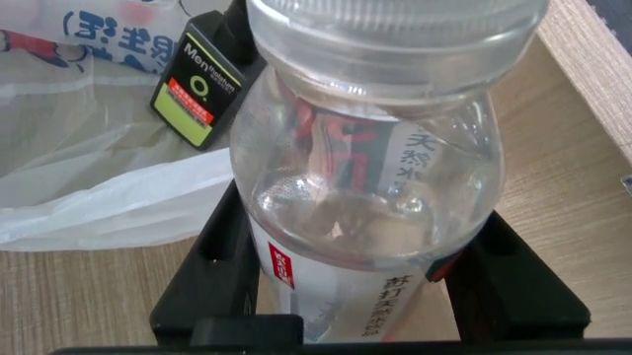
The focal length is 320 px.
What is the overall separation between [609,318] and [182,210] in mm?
335

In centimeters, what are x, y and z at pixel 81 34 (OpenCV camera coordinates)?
(-18.2, -11.2, 25.0)

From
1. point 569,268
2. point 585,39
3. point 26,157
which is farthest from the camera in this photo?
point 569,268

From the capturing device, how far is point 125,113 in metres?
0.253

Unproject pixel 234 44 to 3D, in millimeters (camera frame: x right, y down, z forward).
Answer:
(-54, -89, 217)

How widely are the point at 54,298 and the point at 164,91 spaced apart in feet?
0.525

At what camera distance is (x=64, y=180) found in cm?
20.9

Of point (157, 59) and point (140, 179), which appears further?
point (157, 59)

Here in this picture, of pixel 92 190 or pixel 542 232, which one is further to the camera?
pixel 542 232

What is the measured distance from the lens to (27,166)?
0.663 feet

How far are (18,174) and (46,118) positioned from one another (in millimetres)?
41

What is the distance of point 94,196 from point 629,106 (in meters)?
0.285

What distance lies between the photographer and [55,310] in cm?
17.4

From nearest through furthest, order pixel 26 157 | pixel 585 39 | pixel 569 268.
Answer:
1. pixel 585 39
2. pixel 26 157
3. pixel 569 268

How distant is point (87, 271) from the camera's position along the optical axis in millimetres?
191

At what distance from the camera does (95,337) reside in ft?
0.584

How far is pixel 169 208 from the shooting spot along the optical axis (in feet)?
0.719

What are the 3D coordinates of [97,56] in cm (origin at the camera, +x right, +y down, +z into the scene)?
(-17.8, -9.9, 26.3)

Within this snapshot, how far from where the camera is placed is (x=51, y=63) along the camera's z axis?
23.2cm

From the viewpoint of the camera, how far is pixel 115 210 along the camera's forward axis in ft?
0.679

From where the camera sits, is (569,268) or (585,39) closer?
(585,39)

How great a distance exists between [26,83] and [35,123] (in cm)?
2.6
